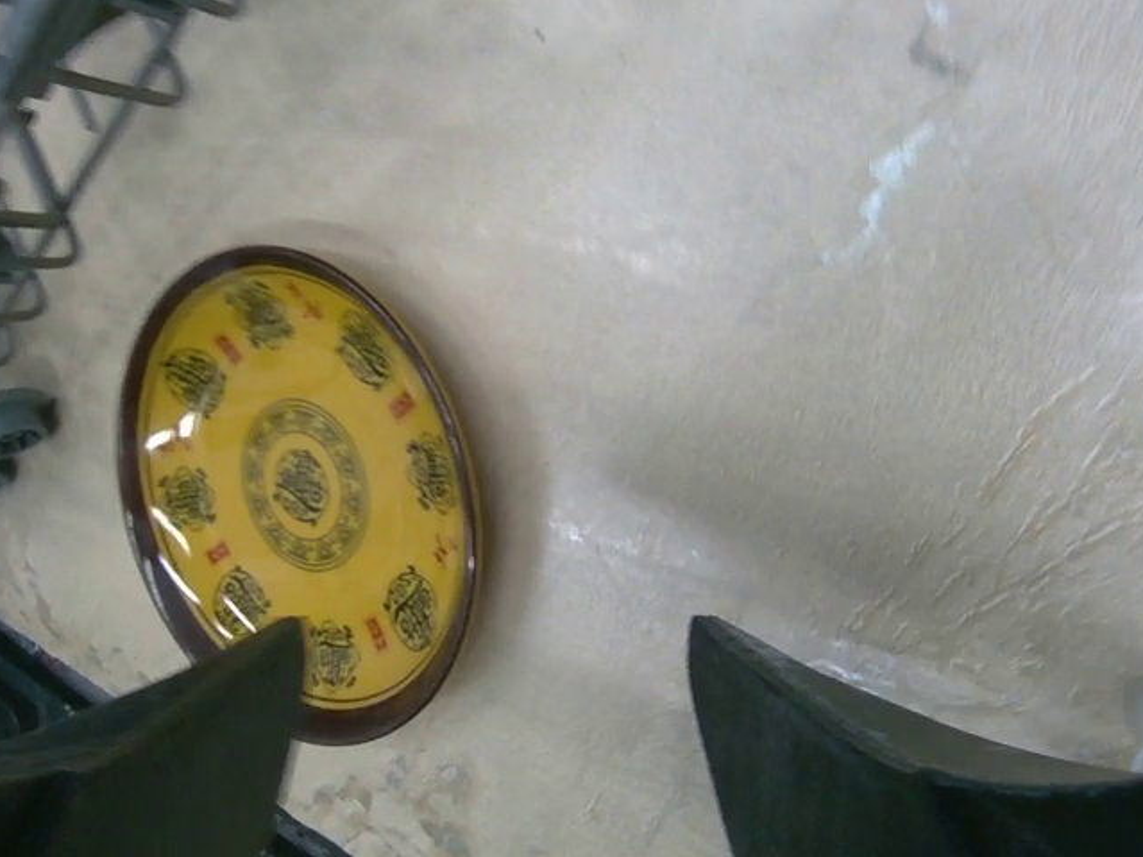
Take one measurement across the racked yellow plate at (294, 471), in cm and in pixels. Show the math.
Real size ≈ 15.0 cm
Edge pixels: (216, 255), (381, 734)
Size in pixels = √((381 - 216)² + (734 - 255)²) = 507 px
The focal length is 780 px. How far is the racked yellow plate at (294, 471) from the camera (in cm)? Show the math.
Depth = focal length × real size / size in pixels = 780 × 15.0 / 507 = 23.1 cm
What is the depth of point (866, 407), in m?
0.159
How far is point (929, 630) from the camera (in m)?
0.159
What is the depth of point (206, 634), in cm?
27.0
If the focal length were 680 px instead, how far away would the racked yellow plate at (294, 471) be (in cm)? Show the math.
Depth = focal length × real size / size in pixels = 680 × 15.0 / 507 = 20.1 cm
